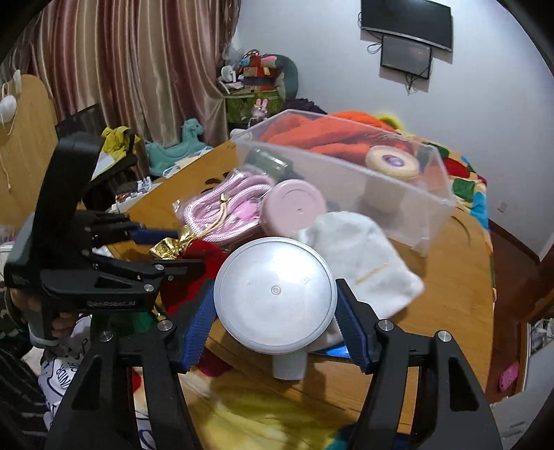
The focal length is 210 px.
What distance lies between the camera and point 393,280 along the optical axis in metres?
0.14

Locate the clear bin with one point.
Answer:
[408,210]

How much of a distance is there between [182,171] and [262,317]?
0.32 metres

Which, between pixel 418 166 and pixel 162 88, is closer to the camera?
pixel 418 166

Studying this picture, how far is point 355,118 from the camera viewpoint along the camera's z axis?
42.4cm

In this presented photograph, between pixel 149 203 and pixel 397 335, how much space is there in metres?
0.33

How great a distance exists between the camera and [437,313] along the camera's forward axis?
151 mm

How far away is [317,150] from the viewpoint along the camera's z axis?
351 mm

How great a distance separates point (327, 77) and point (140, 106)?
5.183ft

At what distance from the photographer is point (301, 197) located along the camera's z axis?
0.19 meters

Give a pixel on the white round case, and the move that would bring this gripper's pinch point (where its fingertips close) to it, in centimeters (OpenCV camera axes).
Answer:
(275, 294), offset (0.0, -0.7, -3.2)

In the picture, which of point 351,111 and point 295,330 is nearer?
point 295,330

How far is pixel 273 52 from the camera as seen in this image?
5.044 feet

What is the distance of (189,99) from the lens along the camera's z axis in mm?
1580

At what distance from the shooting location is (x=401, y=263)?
148 mm

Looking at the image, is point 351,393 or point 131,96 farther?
point 131,96

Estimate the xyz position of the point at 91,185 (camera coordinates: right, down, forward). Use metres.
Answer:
(-1.063, -0.259, 0.899)

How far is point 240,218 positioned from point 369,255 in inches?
5.17

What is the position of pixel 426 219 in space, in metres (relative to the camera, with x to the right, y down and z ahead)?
(0.152, -0.011, 0.173)
